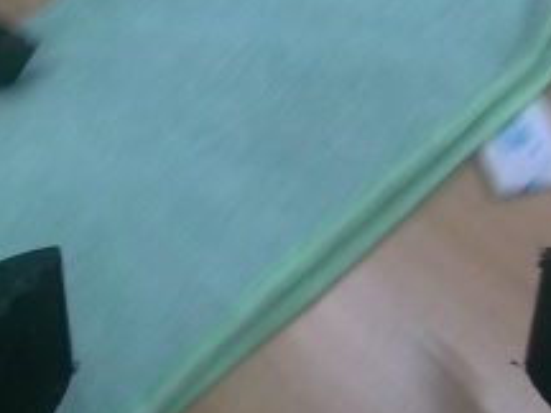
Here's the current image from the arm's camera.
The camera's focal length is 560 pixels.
The photo places the cloth at (197, 151) at a depth of 15 centimeters.
The small white care label at (529, 151) is at a depth of 15 centimeters.
From the small white care label at (529, 151) to the cloth at (197, 151) it is 9 centimeters.
